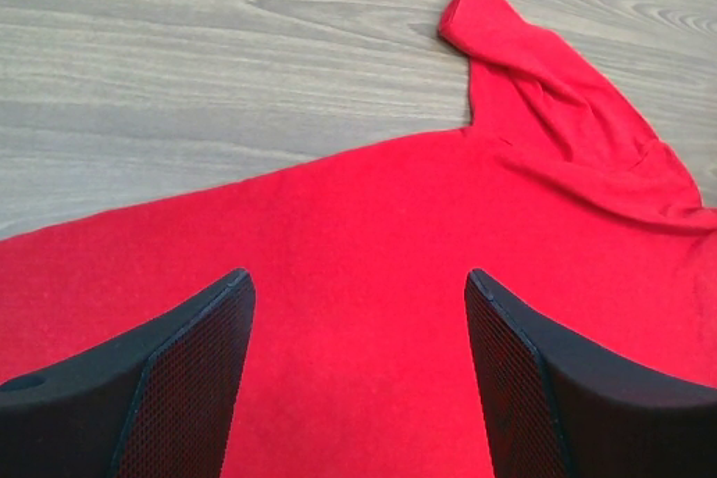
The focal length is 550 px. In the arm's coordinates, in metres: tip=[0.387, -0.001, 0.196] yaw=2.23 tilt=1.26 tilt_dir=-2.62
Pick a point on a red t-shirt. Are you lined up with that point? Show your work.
Red t-shirt: pixel (559, 193)
Going straight down, the gripper lands at: (250, 351)
Offset right in the picture ≈ 0.227 m
Offset up in the picture ≈ 0.126 m
Picture right, in the arm's axes = (cos(yaw), sin(yaw)) = (cos(2.23), sin(2.23)) = (-0.612, 0.790)
Picture up, in the arm's axes = (-sin(yaw), cos(yaw)) = (-0.790, -0.612)
Move = offset right * picture right + offset up * picture up = 0.227 * (-0.612, 0.790) + 0.126 * (-0.790, -0.612) = (-0.238, 0.102) m
Goal = tip + move = (0.387, -0.001) + (-0.238, 0.102) = (0.149, 0.101) m
Length of the move = sqrt((-0.238)^2 + 0.102^2) = 0.259 m
Lined up (within 0.02 m)? 0.259 >= 0.02, so no
